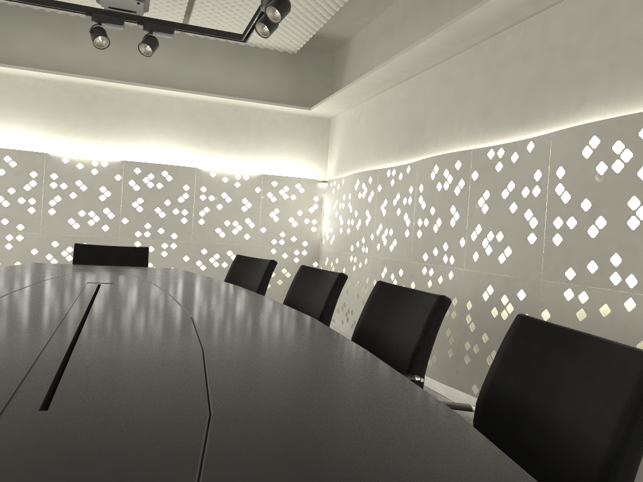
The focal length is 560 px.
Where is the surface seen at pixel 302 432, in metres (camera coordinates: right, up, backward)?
(-0.02, -0.23, -0.68)

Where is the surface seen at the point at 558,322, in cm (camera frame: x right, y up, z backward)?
(100, -34, -235)

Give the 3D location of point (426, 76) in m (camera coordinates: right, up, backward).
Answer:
(0.69, 1.08, -3.67)

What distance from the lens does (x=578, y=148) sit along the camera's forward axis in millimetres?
2271

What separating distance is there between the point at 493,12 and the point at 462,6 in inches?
26.5

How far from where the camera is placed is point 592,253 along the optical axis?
2203 mm

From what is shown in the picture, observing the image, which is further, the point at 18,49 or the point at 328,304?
the point at 18,49

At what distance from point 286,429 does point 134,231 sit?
433 cm

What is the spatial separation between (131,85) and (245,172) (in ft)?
3.90

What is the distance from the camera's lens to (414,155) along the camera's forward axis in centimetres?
375

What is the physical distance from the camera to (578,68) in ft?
7.90

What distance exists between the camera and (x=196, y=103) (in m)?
4.98

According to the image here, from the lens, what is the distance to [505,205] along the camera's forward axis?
2.71 meters

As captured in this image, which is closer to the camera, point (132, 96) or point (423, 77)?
point (423, 77)

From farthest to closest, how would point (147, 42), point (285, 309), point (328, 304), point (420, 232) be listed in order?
point (420, 232)
point (147, 42)
point (328, 304)
point (285, 309)

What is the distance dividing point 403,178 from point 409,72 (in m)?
0.71

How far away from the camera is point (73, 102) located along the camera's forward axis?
15.3ft

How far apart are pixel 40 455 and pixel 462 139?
2987 millimetres

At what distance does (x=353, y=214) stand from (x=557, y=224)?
7.28 feet

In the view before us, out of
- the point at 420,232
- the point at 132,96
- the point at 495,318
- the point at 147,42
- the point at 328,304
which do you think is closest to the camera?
the point at 328,304

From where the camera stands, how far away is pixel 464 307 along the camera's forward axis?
298cm

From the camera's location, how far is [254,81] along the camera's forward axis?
5.14m
